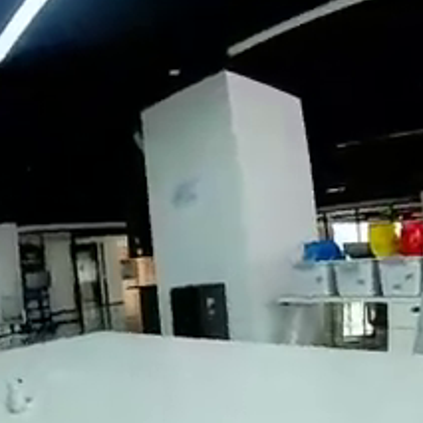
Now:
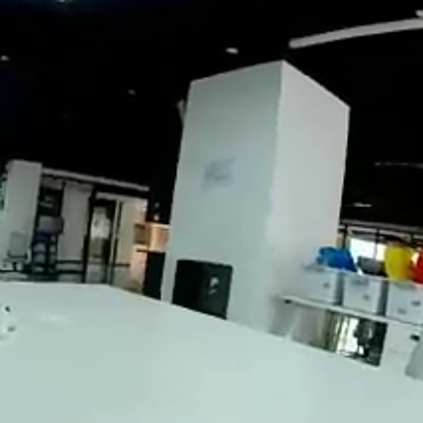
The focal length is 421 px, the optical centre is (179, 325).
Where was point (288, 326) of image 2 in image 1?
[292, 329]
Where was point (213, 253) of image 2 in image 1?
[202, 274]
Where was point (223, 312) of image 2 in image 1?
[226, 332]
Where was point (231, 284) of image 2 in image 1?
[227, 301]
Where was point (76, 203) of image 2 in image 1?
[58, 253]
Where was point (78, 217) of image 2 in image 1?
[63, 267]
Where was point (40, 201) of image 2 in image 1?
[23, 259]
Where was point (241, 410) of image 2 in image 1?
out of view
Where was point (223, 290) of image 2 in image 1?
[221, 309]
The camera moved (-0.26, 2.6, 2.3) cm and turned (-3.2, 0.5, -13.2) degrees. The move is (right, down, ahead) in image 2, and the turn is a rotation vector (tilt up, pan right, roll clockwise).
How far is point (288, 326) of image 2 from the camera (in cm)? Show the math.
Match in image 1: (292, 329)
Lens distortion: small
Corrected for the turn = (292, 329) rotated by (3.2, -0.5, 13.2) degrees = (287, 331)
Parallax in y = 331 - 326 = 5 px, too small to triangulate
Depth by eye: about 289.8 cm
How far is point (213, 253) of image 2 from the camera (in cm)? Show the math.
Match in image 1: (202, 274)
Lens distortion: small
Corrected for the turn = (202, 274) rotated by (3.2, -0.5, 13.2) degrees = (212, 256)
Parallax in y = 256 - 253 = 3 px, too small to triangulate
Depth by eye: about 306.5 cm
